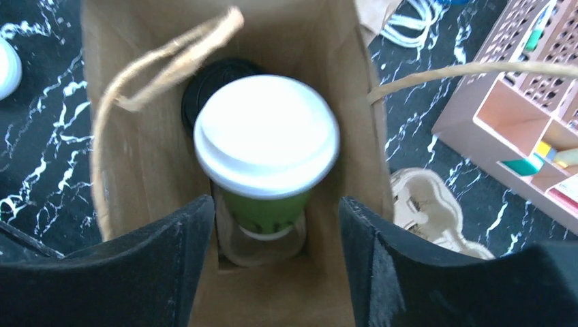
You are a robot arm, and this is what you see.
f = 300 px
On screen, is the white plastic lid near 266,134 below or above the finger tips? In the shot, the white plastic lid near 266,134 is above the finger tips.
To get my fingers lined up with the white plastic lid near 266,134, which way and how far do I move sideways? The lateral move that lines the hand up with the white plastic lid near 266,134 is 0.2 inches left.
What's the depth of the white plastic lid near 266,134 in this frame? The distance between the camera and the white plastic lid near 266,134 comes out to 6.6 inches.
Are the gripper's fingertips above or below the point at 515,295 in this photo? The gripper's fingertips appear above the point at 515,295 in the photo.
